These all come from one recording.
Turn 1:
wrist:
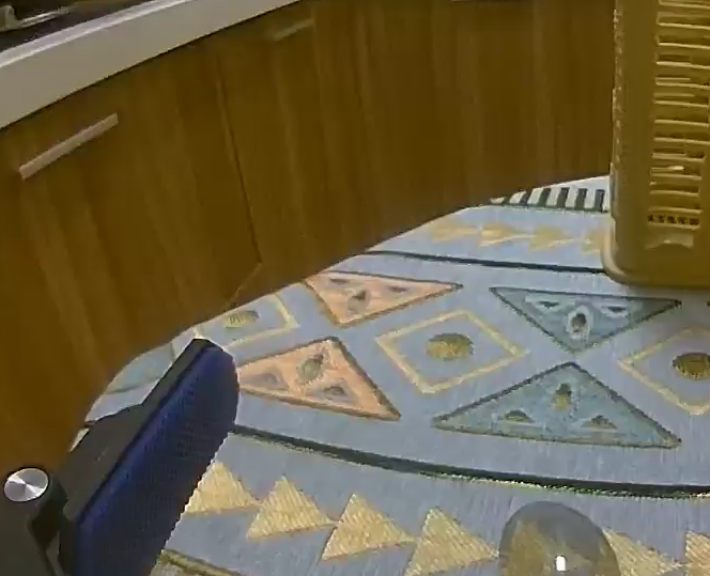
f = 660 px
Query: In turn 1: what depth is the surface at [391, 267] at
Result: about 332 mm
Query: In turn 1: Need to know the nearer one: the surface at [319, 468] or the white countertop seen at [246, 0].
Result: the surface at [319, 468]
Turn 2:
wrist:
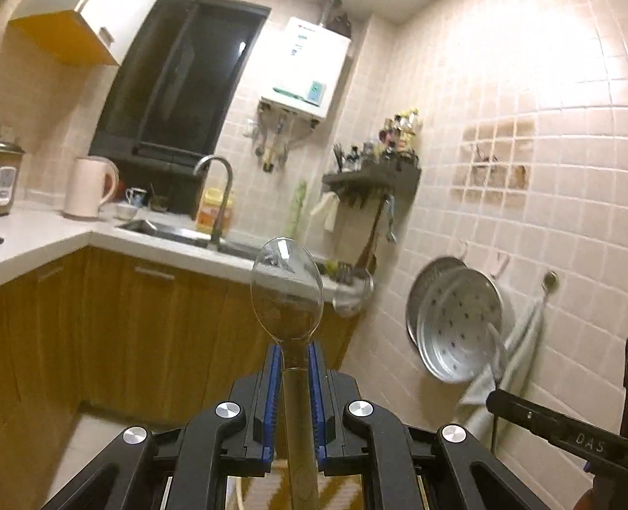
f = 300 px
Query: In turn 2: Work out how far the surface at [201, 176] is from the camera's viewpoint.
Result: about 1435 mm
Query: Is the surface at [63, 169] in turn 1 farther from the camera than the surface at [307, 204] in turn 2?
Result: no
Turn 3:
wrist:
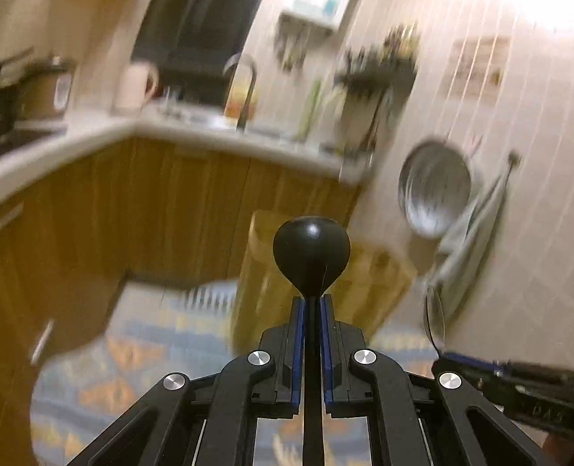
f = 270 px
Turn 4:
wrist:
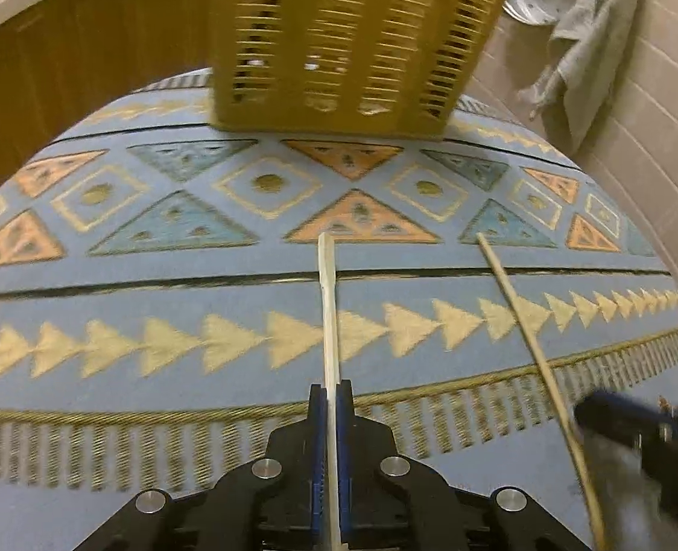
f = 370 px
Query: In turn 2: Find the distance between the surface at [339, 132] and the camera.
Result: about 1409 mm
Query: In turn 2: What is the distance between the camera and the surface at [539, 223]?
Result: about 514 mm
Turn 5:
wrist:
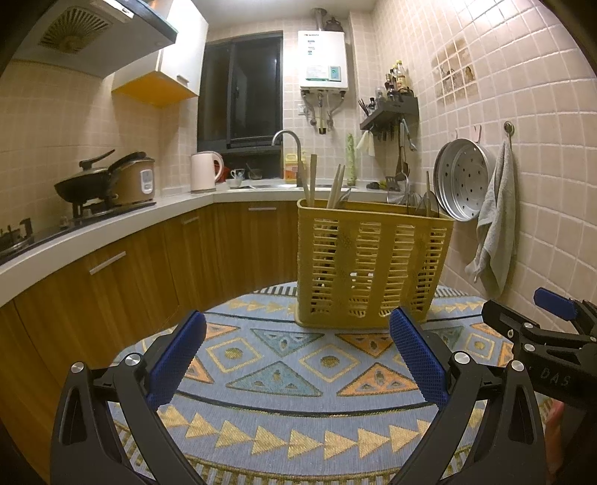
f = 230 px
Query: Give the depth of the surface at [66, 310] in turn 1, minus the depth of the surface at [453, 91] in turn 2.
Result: -258 mm
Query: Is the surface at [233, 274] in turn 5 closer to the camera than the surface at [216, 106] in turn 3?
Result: yes
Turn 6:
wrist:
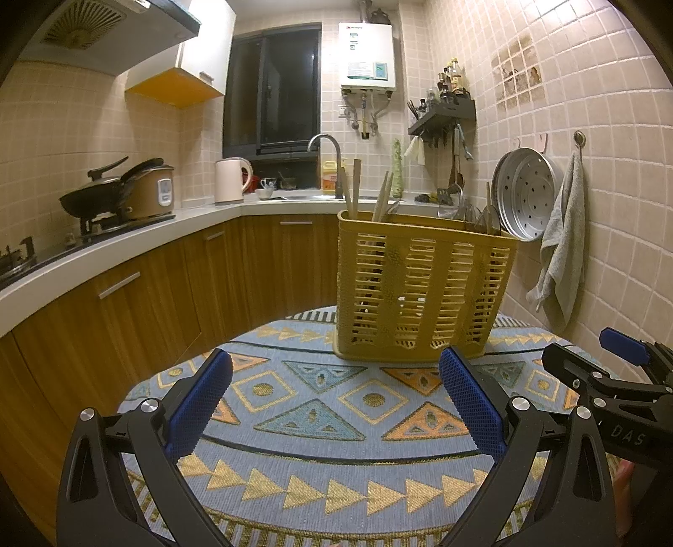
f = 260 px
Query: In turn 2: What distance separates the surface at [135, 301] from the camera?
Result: about 886 mm
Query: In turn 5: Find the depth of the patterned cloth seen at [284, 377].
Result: about 196 mm
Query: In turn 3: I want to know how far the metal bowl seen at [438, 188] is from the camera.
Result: about 721 mm
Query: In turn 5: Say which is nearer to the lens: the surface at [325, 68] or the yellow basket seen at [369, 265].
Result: the yellow basket seen at [369, 265]
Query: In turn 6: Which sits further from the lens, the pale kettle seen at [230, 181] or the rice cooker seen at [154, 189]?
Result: the pale kettle
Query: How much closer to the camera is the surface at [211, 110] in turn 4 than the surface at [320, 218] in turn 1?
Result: 916 mm
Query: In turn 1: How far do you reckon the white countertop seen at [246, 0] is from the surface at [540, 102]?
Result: about 586 mm
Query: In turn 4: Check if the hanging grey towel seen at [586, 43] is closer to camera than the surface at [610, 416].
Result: no
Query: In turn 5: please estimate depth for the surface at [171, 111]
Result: about 1241 mm
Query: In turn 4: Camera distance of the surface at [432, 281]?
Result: about 189 mm
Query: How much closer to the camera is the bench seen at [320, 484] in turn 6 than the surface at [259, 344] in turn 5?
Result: 104 mm
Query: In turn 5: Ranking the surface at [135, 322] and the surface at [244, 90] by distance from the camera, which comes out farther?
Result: the surface at [244, 90]
